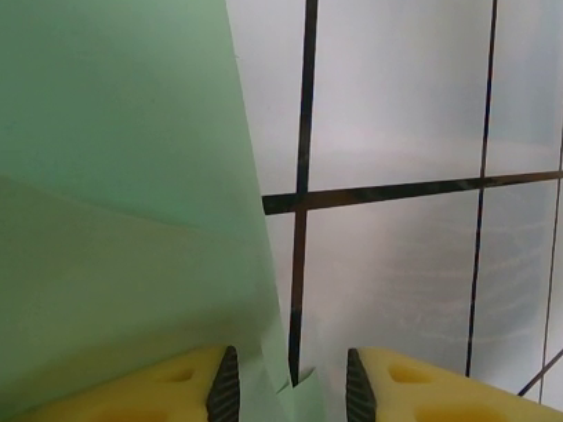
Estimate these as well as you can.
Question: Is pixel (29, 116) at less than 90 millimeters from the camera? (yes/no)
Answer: Yes

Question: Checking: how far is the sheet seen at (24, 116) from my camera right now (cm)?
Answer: 6.9

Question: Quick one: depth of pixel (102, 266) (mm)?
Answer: 80

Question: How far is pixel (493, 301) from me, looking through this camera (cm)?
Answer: 21.2

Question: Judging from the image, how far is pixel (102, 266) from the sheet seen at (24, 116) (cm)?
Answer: 2.4

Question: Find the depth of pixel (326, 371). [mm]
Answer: 132

